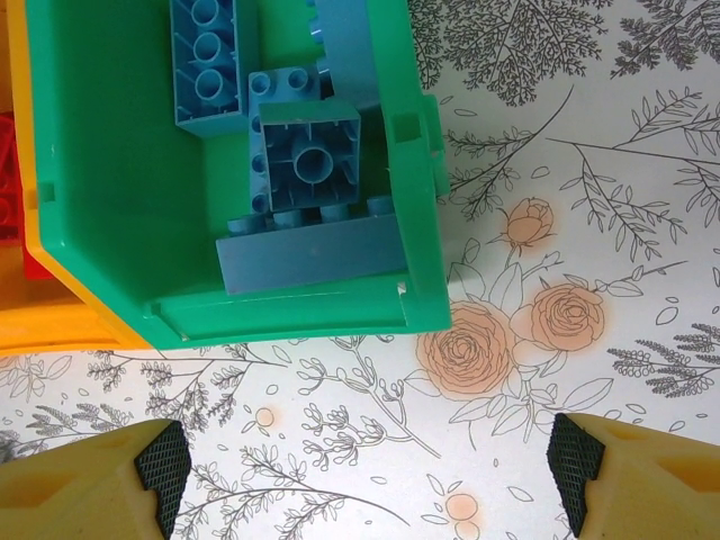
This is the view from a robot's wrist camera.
Tell me the end-effector-frame translation to the teal bin at pixel <417, 203>. Answer: right 0.013 metres, up 0.040 metres, forward 0.038 metres
